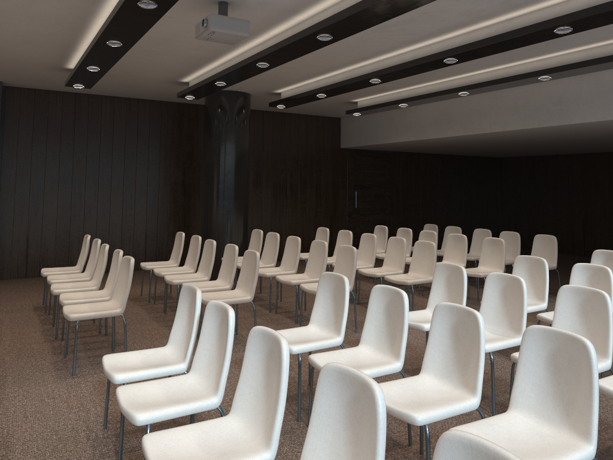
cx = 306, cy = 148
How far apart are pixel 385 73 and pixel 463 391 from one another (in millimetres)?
4143

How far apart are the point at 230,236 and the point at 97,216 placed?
8.28 feet

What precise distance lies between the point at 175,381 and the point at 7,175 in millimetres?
7087

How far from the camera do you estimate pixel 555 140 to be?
951 cm

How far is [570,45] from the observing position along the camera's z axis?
19.0 ft

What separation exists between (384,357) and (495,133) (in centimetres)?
599

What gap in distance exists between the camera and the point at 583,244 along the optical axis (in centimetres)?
1255

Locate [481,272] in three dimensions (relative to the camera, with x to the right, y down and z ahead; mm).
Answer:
(2304, 1635, 6926)

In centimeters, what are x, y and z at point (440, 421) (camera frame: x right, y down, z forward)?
(89, 182, 351)

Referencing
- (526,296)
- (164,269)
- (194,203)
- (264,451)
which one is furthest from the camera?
(194,203)

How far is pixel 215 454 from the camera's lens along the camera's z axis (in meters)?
2.14

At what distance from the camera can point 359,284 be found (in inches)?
277

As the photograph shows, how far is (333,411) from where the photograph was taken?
1.94 metres

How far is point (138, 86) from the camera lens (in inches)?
336

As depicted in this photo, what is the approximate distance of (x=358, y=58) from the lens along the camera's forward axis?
651cm

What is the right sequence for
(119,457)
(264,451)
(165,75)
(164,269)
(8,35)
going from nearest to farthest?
(264,451)
(119,457)
(8,35)
(164,269)
(165,75)

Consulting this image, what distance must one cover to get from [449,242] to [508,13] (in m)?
4.04

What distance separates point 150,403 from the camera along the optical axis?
2.62 meters

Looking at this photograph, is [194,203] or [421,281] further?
[194,203]

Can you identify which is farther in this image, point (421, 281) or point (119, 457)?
point (421, 281)

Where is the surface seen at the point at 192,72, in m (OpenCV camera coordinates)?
(-1.61, -1.08, 7.41)

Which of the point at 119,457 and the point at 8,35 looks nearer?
the point at 119,457

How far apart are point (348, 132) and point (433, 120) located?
2.65 m
